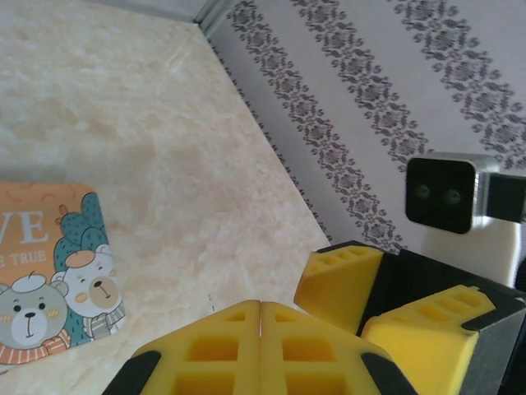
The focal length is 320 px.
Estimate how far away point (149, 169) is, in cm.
42.9
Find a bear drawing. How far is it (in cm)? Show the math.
Pixel: (94, 296)
Endpoints: (78, 252), (102, 337)
Size in the image = sqrt((102 - 78)**2 + (337 - 252)**2) = 88 px
Real size ~ 6.7 cm
Distance from the camera = focal length * real size / size in the image = 320 * 6.7 / 88 = 24.4 cm
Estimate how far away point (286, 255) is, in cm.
54.2
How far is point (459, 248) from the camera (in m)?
0.186
